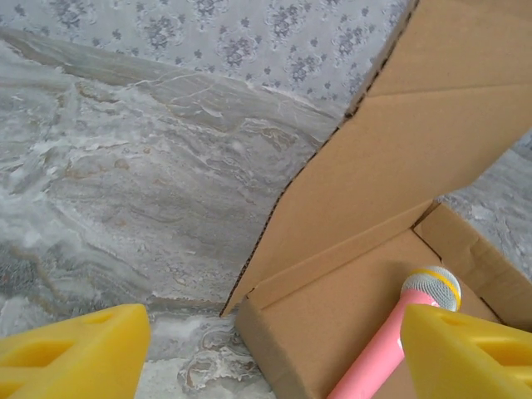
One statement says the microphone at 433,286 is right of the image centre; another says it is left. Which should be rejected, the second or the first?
the second
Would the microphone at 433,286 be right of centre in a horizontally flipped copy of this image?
no
